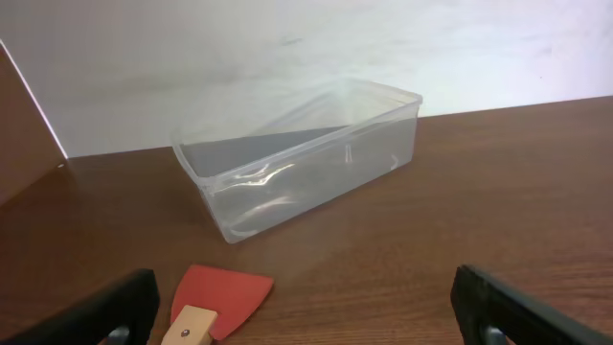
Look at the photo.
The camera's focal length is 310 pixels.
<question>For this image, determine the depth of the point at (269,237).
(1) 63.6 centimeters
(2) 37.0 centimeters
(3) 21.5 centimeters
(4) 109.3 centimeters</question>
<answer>2</answer>
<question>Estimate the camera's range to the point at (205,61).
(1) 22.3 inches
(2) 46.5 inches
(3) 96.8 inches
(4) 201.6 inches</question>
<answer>1</answer>
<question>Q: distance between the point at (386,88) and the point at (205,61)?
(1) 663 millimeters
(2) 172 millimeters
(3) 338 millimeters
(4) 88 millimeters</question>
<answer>3</answer>
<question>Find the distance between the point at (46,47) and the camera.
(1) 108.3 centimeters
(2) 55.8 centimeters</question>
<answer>2</answer>
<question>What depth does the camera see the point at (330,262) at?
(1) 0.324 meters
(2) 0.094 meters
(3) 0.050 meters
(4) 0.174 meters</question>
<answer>1</answer>
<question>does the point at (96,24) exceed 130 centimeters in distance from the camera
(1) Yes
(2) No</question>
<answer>2</answer>
